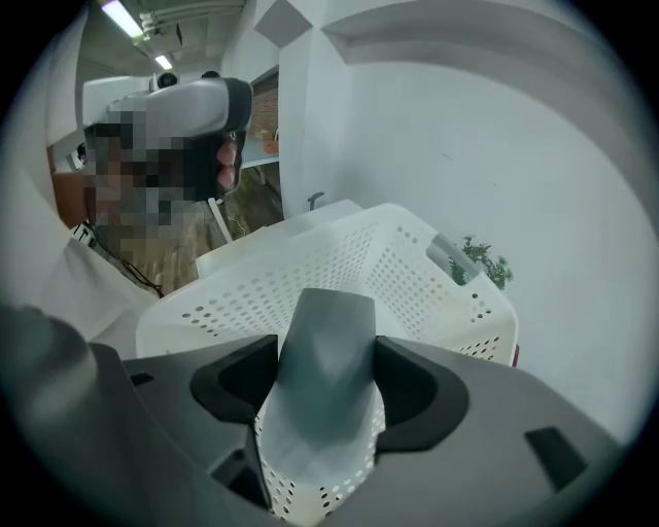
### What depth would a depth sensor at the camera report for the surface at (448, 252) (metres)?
0.191

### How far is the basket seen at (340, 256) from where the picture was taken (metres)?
0.236

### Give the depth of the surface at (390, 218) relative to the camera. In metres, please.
0.241

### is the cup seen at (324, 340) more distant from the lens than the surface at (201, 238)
No

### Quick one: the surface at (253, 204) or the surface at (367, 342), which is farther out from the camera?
surface at (253, 204)

